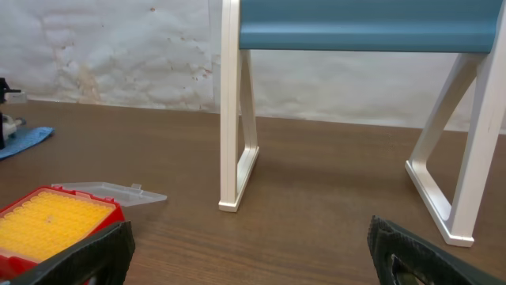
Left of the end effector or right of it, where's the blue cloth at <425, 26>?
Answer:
right
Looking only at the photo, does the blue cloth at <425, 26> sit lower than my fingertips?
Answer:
no
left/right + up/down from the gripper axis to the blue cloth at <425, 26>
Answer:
right by 17.4 centimetres, then up by 5.5 centimetres
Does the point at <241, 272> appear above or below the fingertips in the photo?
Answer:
below
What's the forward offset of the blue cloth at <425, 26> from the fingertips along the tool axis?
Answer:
21.9 centimetres
